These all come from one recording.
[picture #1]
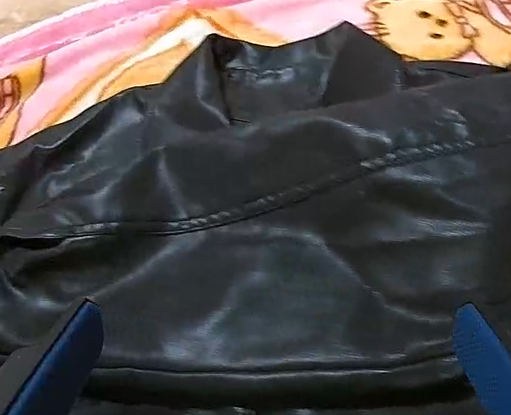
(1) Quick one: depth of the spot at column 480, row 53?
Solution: Maybe 32.4 centimetres.
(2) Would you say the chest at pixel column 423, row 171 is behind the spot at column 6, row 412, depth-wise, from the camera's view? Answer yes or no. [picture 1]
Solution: Yes
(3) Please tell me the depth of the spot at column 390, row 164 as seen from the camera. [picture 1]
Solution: Depth: 20.2 centimetres.
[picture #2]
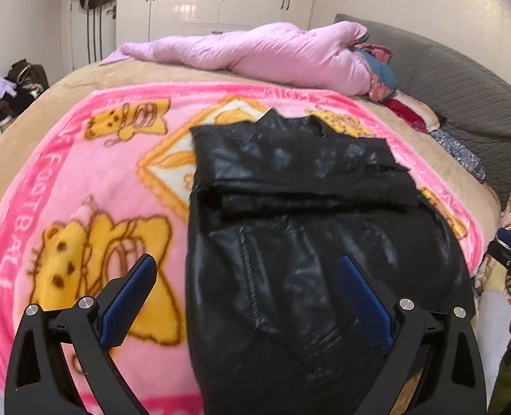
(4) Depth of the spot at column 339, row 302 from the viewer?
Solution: Roughly 21.1 centimetres.
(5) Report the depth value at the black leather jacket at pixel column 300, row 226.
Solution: It's about 28.1 centimetres away.
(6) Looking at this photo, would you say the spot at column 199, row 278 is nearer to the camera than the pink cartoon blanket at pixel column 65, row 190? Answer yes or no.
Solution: Yes
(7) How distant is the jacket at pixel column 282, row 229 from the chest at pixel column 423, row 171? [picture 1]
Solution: Roughly 7.4 centimetres.
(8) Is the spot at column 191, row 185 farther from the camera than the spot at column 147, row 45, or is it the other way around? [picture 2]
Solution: The spot at column 147, row 45 is further.
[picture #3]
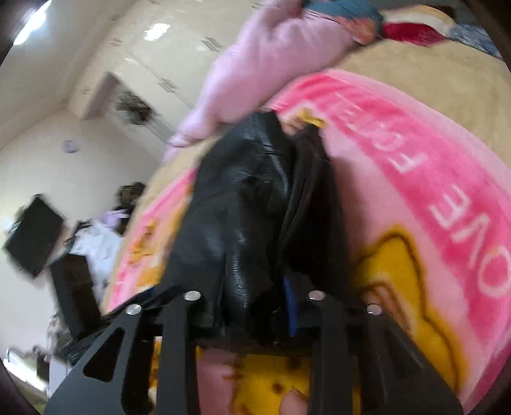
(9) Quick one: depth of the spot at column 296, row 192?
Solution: Around 13.2 centimetres.
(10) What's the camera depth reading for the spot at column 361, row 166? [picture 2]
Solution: It's 37.0 centimetres away.
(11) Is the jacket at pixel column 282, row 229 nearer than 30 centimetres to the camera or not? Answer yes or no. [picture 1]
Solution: Yes
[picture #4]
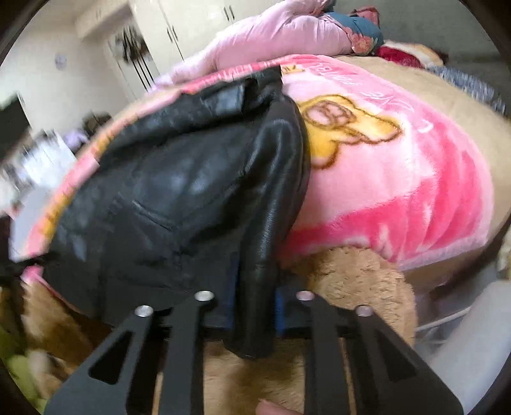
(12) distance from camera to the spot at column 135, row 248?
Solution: 14.7 centimetres.
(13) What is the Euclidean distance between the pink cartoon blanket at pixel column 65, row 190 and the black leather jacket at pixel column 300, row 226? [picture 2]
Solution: About 36.3 centimetres apart.
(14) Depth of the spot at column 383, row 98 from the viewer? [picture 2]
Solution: The depth is 100.3 centimetres.
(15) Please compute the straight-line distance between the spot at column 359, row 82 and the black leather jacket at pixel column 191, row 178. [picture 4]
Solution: ~37.5 centimetres
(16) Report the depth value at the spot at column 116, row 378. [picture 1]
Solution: Depth: 18.4 centimetres.
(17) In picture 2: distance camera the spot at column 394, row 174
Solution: The camera is 35.9 centimetres from the spot at column 394, row 174.
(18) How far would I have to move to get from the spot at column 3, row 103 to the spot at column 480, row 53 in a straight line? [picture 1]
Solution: Roughly 53.6 centimetres.
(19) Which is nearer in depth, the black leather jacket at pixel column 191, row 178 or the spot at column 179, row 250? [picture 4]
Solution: The spot at column 179, row 250, it seems.
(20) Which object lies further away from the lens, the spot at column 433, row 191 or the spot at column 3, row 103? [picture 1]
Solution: The spot at column 3, row 103.
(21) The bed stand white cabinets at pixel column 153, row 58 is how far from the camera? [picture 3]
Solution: I'd estimate 174.2 centimetres.
